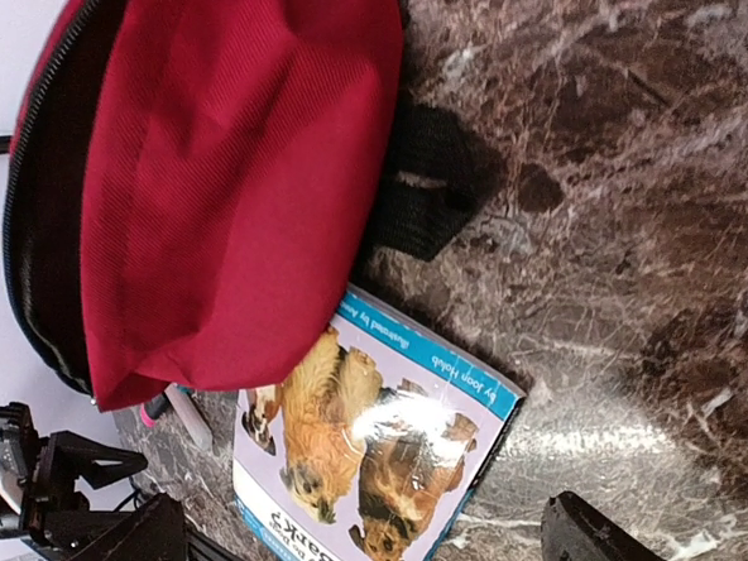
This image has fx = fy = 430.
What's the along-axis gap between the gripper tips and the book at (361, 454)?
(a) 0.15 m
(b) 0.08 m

b

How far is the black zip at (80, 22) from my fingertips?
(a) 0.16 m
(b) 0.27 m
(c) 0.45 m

a

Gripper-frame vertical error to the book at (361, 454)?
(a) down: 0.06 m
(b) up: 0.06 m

a

